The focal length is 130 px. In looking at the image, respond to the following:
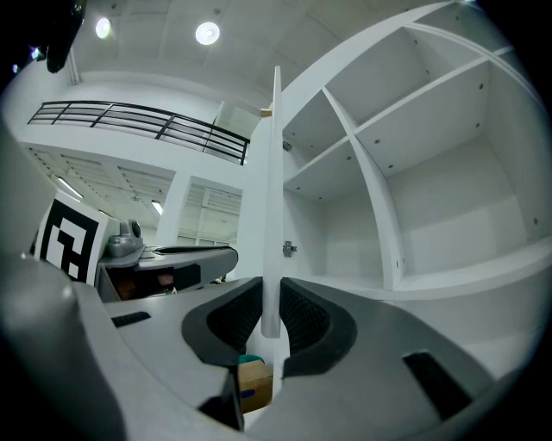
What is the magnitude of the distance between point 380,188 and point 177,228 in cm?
177.9

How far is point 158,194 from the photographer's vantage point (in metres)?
2.347

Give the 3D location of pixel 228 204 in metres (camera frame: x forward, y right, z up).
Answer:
(2.634, -0.955, 0.278)

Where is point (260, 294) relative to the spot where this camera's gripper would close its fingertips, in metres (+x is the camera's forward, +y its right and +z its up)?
(-0.005, -0.005, -0.012)

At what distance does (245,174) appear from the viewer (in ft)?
6.552

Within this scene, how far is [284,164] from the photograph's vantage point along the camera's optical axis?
0.493 metres

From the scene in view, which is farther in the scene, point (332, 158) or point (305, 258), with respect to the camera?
point (305, 258)

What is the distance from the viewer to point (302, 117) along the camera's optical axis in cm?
46.8

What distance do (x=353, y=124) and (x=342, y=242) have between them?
0.390 meters

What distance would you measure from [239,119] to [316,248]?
3.720 meters

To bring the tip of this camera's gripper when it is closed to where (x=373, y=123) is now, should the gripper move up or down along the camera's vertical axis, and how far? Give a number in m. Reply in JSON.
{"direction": "up", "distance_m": 0.244}

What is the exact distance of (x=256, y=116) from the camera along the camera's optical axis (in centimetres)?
287.9

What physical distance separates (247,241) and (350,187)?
3.773ft

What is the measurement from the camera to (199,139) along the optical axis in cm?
192.9

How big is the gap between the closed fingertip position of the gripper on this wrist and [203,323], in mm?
67

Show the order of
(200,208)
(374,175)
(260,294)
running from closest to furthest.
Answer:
(260,294) → (374,175) → (200,208)

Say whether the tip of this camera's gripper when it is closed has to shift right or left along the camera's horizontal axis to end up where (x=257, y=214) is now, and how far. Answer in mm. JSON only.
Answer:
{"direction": "left", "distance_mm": 151}

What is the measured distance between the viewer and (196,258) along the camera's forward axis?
10.1cm

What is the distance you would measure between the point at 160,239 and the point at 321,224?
63.39 inches

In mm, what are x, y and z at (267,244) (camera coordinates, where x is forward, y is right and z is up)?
(117, -6, -24)

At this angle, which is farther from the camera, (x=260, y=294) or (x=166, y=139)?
(x=166, y=139)

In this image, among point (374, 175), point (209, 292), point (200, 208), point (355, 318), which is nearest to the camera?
point (355, 318)

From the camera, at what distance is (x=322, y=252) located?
0.476m

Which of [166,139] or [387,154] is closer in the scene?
[387,154]

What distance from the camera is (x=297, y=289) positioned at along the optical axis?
0.085 m

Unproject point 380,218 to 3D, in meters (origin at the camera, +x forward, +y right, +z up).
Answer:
(0.169, 0.164, -0.001)

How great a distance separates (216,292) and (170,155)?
2.135m
